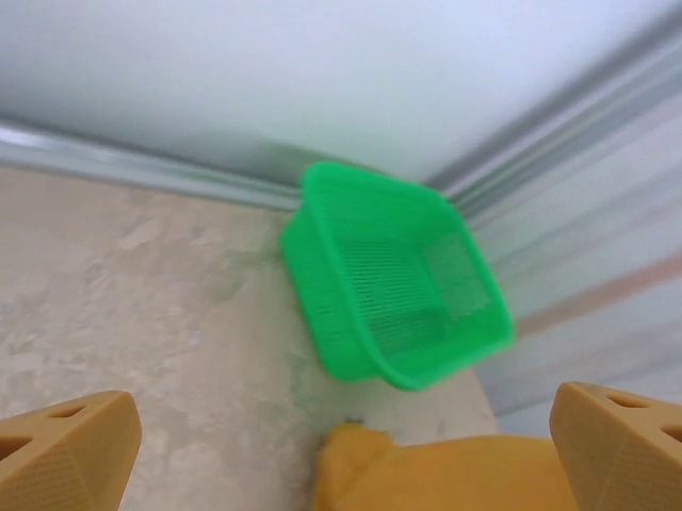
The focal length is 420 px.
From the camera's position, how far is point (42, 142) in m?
0.362

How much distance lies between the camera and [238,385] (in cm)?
37.1

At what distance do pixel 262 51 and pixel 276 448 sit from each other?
1.266 feet

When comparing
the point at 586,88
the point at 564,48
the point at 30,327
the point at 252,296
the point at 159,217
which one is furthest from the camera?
the point at 586,88

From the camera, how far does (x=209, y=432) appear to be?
33.3cm

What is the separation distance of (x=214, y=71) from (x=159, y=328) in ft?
0.865

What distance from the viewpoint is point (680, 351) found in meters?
0.573

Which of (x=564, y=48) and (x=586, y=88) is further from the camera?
(x=586, y=88)

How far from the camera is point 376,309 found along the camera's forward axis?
0.570 m

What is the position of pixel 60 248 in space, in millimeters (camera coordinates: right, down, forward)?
(-216, -3, 322)

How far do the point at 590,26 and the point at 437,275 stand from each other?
1.388ft

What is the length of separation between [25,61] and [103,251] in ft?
0.593

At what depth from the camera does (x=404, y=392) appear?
53.1cm

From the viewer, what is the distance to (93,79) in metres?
0.390

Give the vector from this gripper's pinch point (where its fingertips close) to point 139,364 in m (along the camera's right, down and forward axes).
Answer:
(-0.154, 0.053, 0.227)

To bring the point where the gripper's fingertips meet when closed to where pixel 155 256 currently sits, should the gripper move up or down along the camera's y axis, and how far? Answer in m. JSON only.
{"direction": "up", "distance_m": 0.031}

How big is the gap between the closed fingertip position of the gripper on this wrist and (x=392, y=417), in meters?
0.437

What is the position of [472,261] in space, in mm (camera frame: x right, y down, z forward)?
(230, 14, 703)

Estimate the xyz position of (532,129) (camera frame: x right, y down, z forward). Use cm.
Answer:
(33.5, -21.2, 70.6)

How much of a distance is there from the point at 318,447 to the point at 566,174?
0.578 m

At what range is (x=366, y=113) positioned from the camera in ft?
1.858

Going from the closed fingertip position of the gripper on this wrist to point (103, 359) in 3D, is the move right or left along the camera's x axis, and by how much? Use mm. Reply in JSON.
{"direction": "left", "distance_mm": 173}

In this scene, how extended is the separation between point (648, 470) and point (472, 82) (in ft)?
1.983

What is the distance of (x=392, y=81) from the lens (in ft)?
1.730

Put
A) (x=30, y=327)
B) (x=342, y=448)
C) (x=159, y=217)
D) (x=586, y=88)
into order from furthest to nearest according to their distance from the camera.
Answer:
1. (x=586, y=88)
2. (x=159, y=217)
3. (x=342, y=448)
4. (x=30, y=327)

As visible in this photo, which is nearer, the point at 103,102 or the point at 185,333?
the point at 185,333
